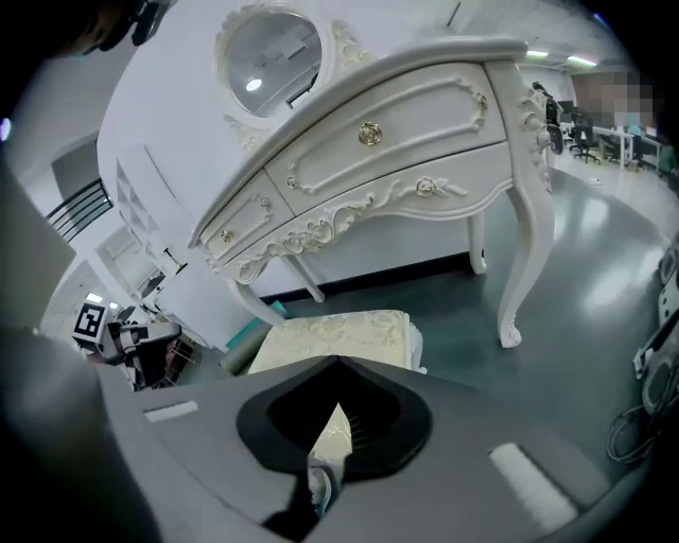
Check whether the distance from the camera to pixel (253, 355) exceeds 43 cm. Return a boolean.
True
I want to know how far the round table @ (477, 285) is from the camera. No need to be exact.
This image doesn't seem to have a round table in it.
From the camera, how far is pixel (342, 323)? No need to be exact.
Roughly 29 cm.
